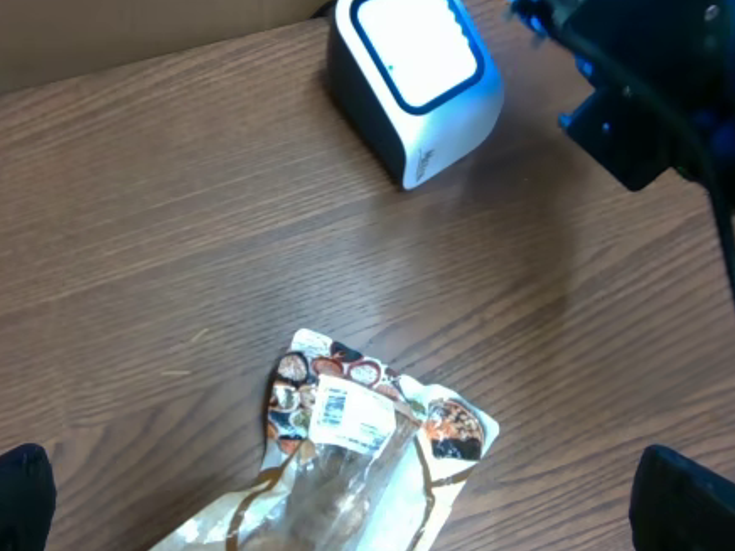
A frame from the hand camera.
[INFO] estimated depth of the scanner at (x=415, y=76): 0.36 meters
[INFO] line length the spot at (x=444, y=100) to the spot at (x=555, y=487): 0.26 meters
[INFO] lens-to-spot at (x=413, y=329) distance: 0.38 meters
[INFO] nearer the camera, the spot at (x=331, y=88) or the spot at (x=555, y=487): The spot at (x=555, y=487)
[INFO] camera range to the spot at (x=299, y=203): 0.40 meters
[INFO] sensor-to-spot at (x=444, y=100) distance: 0.36 meters
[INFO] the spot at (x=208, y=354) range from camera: 0.35 meters
